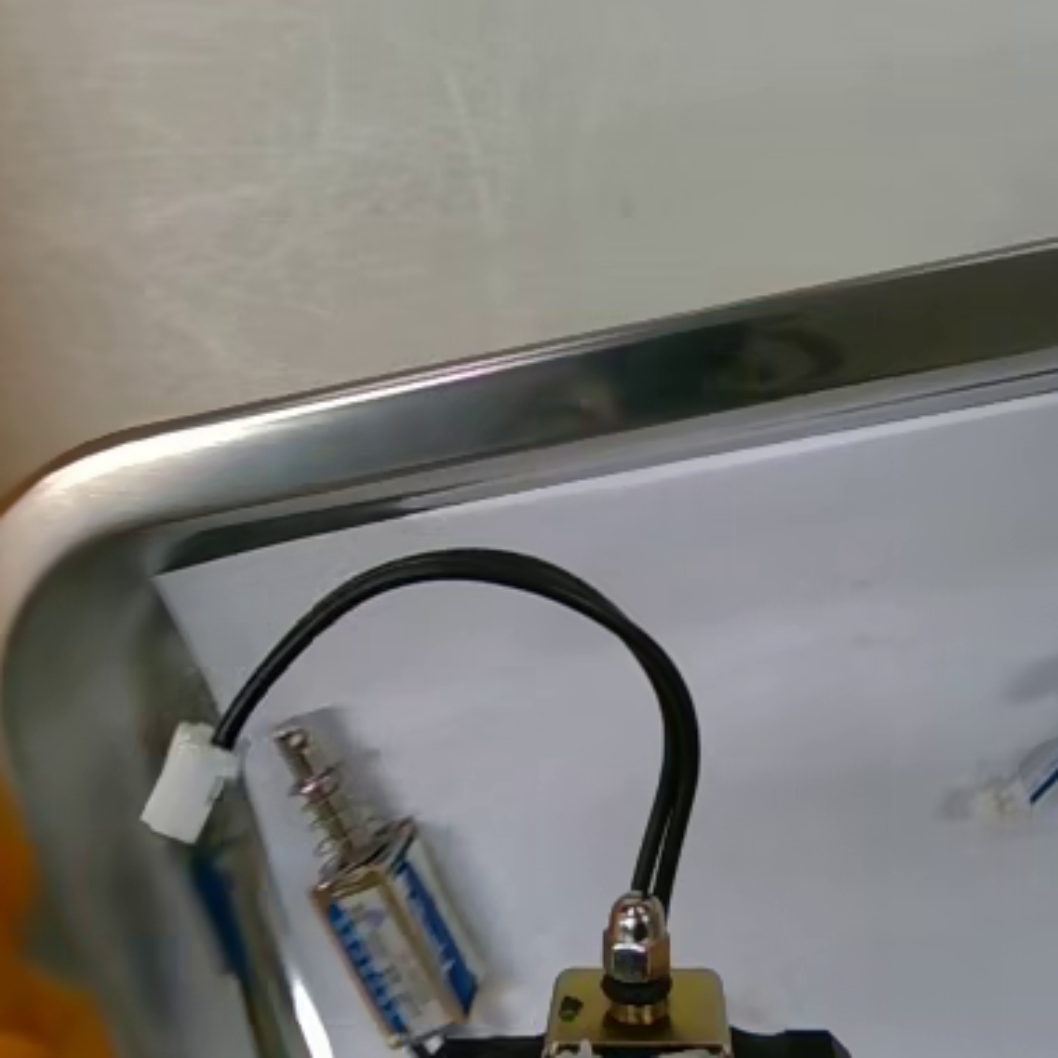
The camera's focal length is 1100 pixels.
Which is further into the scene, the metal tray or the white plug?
Of the metal tray and the white plug, the one with the larger depth is the white plug.
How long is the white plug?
The real-world length of the white plug comes to approximately 16 mm.
